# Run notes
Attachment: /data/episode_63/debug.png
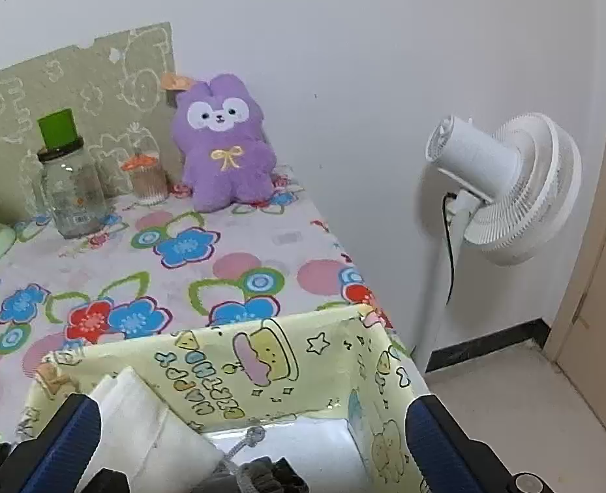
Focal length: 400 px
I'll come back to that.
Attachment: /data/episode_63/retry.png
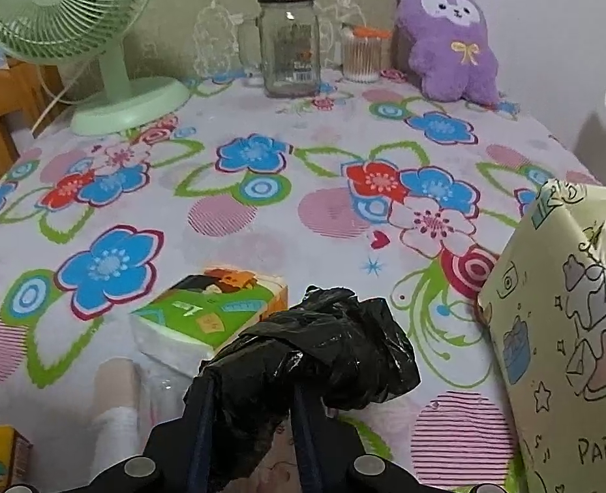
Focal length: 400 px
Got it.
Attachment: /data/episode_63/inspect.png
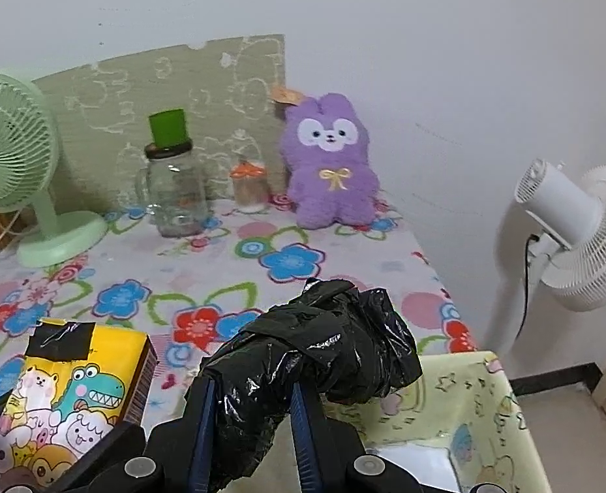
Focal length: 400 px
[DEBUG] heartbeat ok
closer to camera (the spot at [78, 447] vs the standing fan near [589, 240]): the spot at [78, 447]
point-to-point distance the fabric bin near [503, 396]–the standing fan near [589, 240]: 53.9 centimetres
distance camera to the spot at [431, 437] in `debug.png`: 9.2 centimetres
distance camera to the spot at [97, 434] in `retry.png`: 15.6 centimetres
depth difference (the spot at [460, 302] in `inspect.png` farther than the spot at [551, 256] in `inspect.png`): 23.8 centimetres
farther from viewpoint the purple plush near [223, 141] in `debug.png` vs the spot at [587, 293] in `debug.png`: the spot at [587, 293] in `debug.png`
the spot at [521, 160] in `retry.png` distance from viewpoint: 38.2 centimetres
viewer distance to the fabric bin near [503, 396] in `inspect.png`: 20.2 centimetres
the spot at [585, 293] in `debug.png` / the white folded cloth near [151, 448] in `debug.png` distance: 123.9 centimetres
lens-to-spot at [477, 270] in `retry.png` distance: 25.6 centimetres
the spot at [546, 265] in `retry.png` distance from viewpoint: 15.2 centimetres
